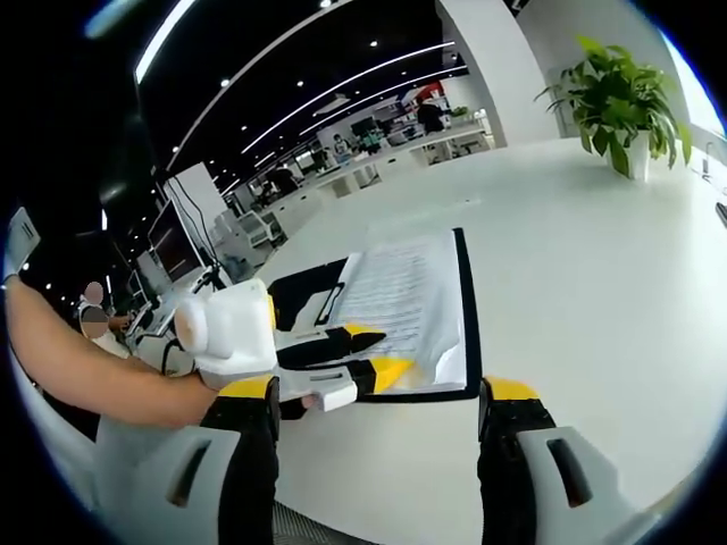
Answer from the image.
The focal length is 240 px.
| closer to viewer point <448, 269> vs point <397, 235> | Point <448, 269> |
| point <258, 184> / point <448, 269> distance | 5560 mm |
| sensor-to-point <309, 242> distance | 770 mm |
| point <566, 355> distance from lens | 156 mm |
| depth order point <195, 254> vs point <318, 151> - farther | Point <318, 151> |
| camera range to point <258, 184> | 4701 mm |
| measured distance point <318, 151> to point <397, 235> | 5641 mm |
